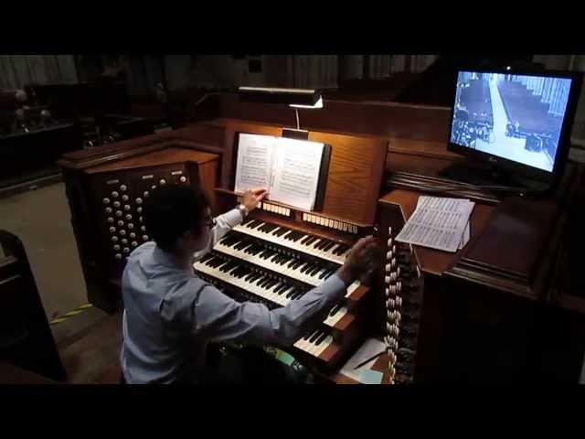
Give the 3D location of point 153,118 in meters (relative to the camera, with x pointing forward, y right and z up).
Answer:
(7.70, -2.59, 1.88)

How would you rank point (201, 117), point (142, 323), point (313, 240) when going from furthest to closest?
point (201, 117)
point (313, 240)
point (142, 323)

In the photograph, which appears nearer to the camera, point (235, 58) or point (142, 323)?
point (142, 323)

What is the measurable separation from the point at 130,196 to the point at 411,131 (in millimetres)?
1890

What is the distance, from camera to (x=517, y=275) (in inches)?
46.1

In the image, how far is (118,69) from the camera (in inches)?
393

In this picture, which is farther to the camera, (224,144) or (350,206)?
(224,144)

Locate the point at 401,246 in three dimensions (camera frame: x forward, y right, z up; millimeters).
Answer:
(1643, 432, -107)

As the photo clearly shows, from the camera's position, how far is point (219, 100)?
3.59 meters

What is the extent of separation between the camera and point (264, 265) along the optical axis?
246 centimetres

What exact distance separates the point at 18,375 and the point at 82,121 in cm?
742

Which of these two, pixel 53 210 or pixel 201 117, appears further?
pixel 53 210

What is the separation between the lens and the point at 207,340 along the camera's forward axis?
1.57 m

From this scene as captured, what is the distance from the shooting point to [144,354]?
5.27 feet

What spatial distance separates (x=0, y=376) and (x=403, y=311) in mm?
1498

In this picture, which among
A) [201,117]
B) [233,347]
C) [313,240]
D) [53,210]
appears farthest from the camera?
[53,210]

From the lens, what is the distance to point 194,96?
645cm

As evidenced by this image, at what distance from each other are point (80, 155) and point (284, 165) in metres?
1.42

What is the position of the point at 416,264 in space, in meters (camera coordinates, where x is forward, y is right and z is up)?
(1.46, 0.44, -0.16)

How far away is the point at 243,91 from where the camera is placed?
2.45 meters

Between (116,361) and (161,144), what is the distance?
5.08 feet

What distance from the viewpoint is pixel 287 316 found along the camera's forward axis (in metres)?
1.59

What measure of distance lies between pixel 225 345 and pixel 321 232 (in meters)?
0.84
